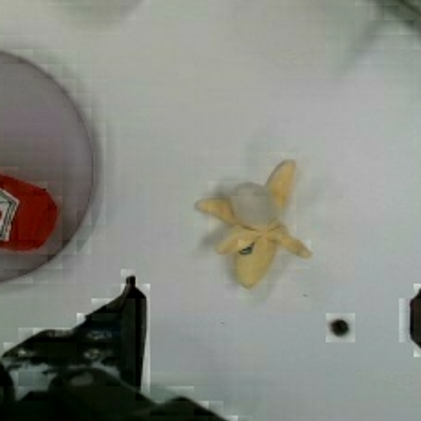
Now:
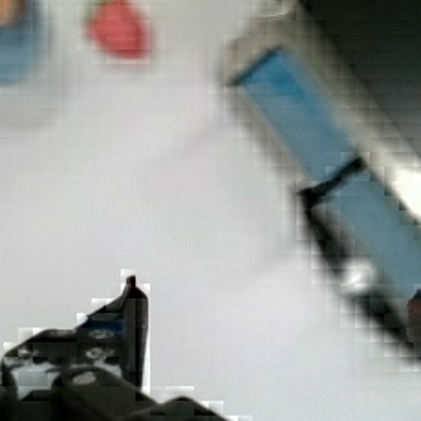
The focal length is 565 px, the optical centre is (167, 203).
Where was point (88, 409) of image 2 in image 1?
on the gripper
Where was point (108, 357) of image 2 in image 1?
on the gripper
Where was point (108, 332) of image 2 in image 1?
on the gripper
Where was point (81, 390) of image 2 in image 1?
on the gripper
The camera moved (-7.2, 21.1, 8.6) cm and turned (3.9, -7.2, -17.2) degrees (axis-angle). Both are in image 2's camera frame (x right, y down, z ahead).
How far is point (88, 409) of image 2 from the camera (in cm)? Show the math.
Match in image 1: it moves with the camera, so can't triangulate
Estimated depth: about 9.4 cm
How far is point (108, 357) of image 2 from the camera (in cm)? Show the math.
Match in image 1: it moves with the camera, so can't triangulate
Estimated depth: about 11.4 cm
